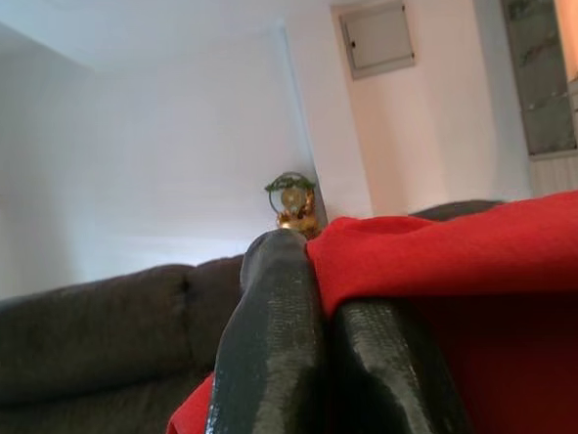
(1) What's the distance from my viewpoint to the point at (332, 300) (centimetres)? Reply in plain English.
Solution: From the lens, the point at (332, 300) is about 6.3 centimetres away.
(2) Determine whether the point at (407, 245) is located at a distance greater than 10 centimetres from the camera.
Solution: no
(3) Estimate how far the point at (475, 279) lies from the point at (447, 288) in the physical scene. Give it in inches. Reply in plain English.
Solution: The Euclidean distance from the point at (447, 288) to the point at (475, 279) measures 0.2 inches.
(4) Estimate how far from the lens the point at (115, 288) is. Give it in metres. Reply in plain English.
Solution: The point at (115, 288) has a depth from the camera of 0.778 metres.
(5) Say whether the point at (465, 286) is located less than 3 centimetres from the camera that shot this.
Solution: no
